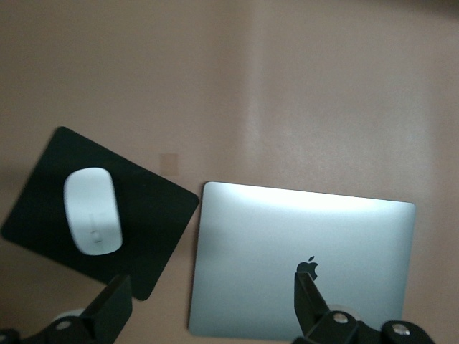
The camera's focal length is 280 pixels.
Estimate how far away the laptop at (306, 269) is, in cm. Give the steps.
Real size ≈ 30.4 cm
Edge pixels: (196, 257), (406, 280)
Size in pixels = sqrt((406 - 196)^2 + (280 - 257)^2) = 211 px
Distance = focal length * real size / size in pixels = 280 * 30.4 / 211 = 40.3 cm
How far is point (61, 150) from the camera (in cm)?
35.3
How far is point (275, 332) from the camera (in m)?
0.39
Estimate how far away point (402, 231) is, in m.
0.40
